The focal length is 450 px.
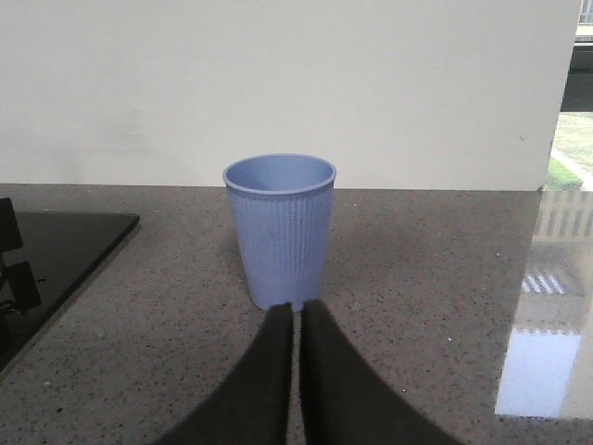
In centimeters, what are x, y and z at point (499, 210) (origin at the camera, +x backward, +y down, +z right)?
(-50.7, -0.2, 22.2)

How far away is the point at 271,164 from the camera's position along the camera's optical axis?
364mm

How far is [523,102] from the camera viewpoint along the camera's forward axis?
0.513 meters

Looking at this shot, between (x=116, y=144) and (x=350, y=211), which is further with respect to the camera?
(x=116, y=144)

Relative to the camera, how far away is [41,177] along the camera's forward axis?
0.609 metres

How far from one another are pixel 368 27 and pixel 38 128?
1.391 ft

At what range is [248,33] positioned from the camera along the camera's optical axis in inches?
20.09

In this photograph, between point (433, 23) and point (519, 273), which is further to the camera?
point (433, 23)

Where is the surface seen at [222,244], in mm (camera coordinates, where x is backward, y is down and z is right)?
(-457, 32, -78)

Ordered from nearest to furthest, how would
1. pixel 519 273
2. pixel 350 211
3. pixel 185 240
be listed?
1. pixel 519 273
2. pixel 185 240
3. pixel 350 211

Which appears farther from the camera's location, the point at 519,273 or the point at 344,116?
the point at 344,116

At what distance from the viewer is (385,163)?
22.08 inches

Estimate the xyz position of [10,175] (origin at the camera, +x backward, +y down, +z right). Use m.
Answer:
(-0.611, -0.050, -0.386)

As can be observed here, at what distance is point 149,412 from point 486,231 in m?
0.357

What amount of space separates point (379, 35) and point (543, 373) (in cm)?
36.8

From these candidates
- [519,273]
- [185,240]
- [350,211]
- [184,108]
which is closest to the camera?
[519,273]

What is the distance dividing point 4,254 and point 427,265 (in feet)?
1.299

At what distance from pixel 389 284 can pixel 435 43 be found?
27.9cm

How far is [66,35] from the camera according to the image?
1.732ft

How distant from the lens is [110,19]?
0.517 m

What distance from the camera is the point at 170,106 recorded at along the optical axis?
1.811 feet

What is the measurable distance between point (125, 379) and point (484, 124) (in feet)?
1.485

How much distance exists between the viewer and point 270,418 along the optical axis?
0.209 ft
